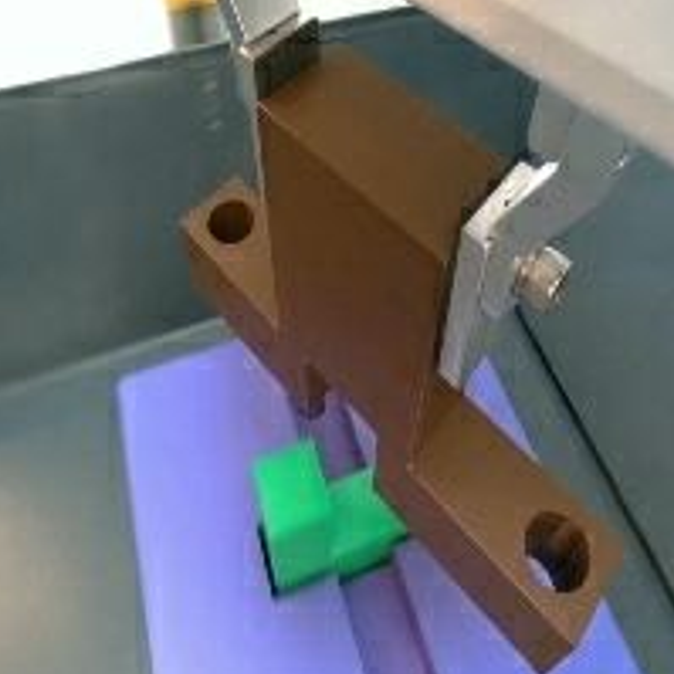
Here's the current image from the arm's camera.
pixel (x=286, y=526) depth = 23.4 cm.
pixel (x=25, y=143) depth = 32.3 cm.
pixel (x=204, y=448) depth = 30.9 cm.
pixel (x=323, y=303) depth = 16.3 cm.
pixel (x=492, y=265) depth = 10.9 cm.
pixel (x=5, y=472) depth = 35.3 cm.
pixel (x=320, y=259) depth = 15.2 cm.
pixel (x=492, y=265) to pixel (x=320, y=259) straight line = 5.7 cm.
